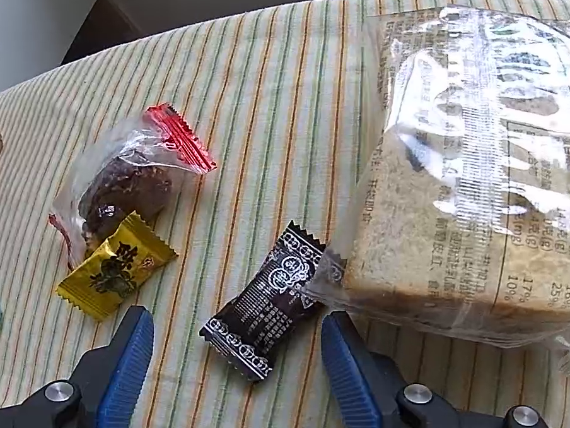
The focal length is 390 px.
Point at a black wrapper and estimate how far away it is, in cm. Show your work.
Pixel: (268, 303)
Opposite edges: (227, 359), (324, 245)
Apparent size = √((324 − 227)² + (359 − 245)²) = 150 px
Real size ≈ 5.0 cm
Depth = focal length × real size ÷ apparent size = 390 × 5.0 ÷ 150 = 13.0 cm
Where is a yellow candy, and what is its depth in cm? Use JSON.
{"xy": [117, 267], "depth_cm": 14.7}
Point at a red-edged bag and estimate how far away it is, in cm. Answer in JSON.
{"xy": [133, 178], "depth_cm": 15.0}
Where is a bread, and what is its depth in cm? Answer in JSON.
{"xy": [492, 204], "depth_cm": 7.7}
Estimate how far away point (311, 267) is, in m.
0.13
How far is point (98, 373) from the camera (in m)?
0.09
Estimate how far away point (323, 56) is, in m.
0.17
